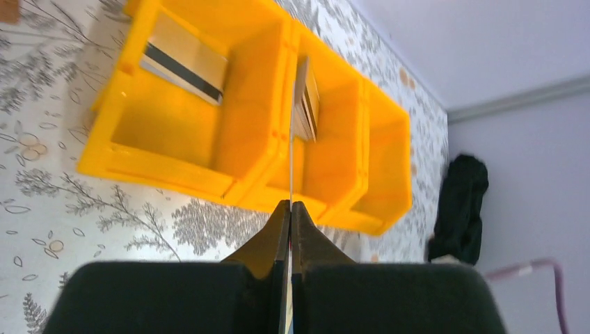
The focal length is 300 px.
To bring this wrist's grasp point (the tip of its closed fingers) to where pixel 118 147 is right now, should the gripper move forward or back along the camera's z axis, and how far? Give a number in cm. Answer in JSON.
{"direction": "forward", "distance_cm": 3.4}

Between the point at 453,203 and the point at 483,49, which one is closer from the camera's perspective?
the point at 483,49

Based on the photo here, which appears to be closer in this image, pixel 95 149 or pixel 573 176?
pixel 95 149

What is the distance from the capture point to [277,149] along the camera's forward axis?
0.23m

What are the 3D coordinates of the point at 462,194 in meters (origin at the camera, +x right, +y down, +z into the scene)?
(0.381, 0.056, 0.684)

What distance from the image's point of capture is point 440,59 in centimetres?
64.3

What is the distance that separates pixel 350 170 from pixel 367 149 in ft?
0.11

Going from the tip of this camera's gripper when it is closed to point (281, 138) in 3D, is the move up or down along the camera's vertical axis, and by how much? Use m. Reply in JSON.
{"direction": "up", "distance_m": 0.044}

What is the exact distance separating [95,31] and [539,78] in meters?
0.83

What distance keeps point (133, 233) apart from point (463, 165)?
0.73 metres

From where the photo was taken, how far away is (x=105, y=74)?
0.23 metres

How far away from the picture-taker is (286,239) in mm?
96

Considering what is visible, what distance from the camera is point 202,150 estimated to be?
0.911 ft

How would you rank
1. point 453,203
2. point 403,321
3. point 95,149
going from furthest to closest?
point 453,203
point 95,149
point 403,321

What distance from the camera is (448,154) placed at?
0.77m

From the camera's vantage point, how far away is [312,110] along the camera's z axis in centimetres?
33.9

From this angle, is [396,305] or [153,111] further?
[153,111]

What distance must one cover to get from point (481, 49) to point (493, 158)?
286 mm

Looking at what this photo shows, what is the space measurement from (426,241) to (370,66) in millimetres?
357

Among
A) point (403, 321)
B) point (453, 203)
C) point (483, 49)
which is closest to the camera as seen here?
point (403, 321)

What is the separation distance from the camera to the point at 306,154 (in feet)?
1.22

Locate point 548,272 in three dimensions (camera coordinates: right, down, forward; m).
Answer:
(0.521, 0.211, 0.611)

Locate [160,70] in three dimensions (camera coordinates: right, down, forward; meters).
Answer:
(-0.117, -0.086, 0.256)

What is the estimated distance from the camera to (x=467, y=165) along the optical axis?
2.375 feet

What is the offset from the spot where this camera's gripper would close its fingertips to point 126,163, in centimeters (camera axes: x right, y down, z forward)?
(-10.7, -2.3, 4.2)

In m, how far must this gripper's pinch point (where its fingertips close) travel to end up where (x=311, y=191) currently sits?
0.20

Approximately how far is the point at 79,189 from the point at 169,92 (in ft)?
0.35
